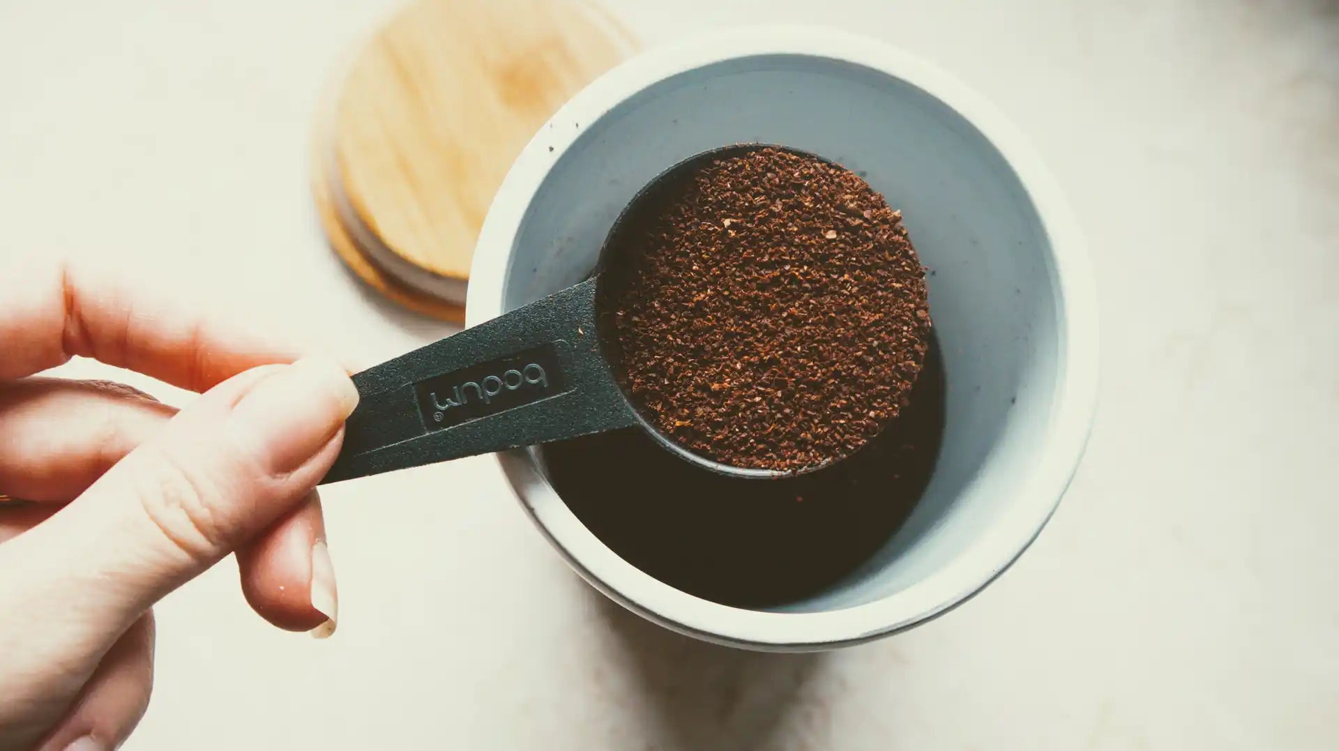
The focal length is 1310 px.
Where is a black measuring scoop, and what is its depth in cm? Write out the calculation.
Pixel: (512, 381)
Endpoints: (323, 481), (825, 160)
Size in pixels = √((825 - 323)² + (481 - 160)²) = 596 px
True size ≈ 8.1 cm
Depth = focal length × true size / size in pixels = 1310 × 8.1 / 596 = 17.8 cm
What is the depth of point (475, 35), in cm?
24.9
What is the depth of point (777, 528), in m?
0.213
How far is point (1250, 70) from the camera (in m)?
0.260
